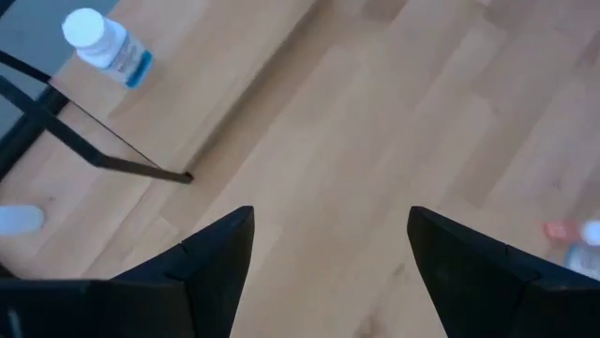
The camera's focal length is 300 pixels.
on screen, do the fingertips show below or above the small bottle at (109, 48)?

below

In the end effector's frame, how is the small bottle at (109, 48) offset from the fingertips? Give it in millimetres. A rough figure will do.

202 millimeters left, 69 millimeters up, 223 millimeters forward

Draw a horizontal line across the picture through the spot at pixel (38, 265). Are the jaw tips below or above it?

above

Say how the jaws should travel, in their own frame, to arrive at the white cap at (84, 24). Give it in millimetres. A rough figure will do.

217 millimeters left, 89 millimeters up, 217 millimeters forward

